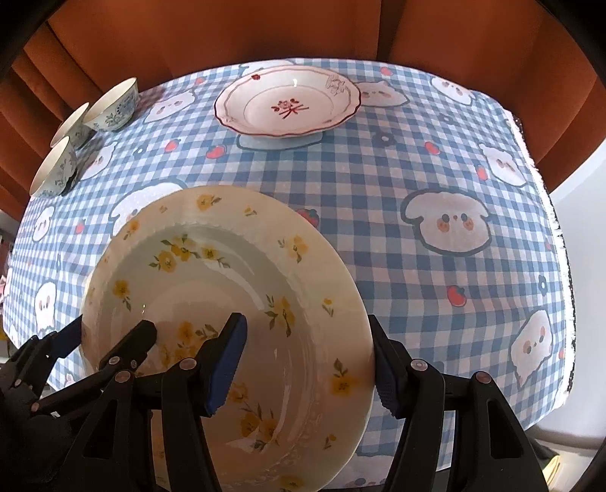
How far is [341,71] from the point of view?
29.5 cm

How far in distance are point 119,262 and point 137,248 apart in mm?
19

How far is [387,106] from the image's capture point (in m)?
0.266

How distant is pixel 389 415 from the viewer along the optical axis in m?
0.154

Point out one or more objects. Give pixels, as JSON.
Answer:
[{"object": "rearmost bowl", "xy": [74, 121]}]

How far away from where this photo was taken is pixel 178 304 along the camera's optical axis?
0.445ft

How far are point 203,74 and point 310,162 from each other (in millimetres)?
333

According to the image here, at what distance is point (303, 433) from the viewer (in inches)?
3.26

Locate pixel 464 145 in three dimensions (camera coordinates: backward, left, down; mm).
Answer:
(-245, -236, -164)

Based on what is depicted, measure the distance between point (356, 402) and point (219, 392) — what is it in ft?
0.182

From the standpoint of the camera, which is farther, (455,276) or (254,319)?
(455,276)

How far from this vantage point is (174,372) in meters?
0.067

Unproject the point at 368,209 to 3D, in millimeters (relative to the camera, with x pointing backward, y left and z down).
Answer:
(-212, -64, -47)

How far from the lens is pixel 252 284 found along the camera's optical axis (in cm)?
12.5

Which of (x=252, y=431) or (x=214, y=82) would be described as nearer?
(x=252, y=431)

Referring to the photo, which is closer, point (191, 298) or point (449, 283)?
point (191, 298)

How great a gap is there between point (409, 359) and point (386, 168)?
210mm

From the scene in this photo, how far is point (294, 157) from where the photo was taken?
0.235m
